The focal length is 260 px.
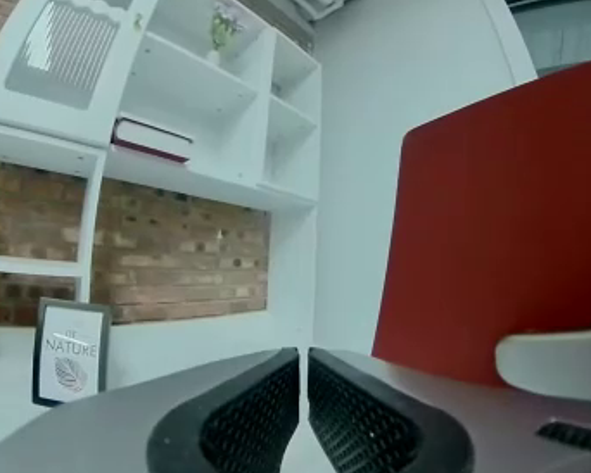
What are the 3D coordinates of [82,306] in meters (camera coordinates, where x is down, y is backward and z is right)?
(0.138, -0.410, -0.402)

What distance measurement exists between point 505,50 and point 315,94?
2.687ft

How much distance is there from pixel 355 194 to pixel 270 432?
1135 millimetres

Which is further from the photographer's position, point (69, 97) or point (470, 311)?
point (69, 97)

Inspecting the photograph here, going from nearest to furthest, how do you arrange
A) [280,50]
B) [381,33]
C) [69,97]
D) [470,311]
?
[470,311]
[69,97]
[280,50]
[381,33]

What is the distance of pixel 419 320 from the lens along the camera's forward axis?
6.32 inches

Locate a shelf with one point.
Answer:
[144,163]

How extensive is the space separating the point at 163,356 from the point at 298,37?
1.782 metres

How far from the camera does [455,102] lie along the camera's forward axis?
0.877m

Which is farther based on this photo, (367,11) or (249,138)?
(367,11)

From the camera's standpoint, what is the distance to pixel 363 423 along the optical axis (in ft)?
0.244

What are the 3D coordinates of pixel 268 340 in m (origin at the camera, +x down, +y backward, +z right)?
(0.448, -1.079, -0.114)

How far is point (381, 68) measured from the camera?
1.106 meters

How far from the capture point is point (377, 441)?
0.068 meters

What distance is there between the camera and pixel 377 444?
6.8 centimetres

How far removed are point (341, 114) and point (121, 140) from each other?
106.8cm

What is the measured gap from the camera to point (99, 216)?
68.5cm

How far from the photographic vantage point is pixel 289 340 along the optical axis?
3.311 ft
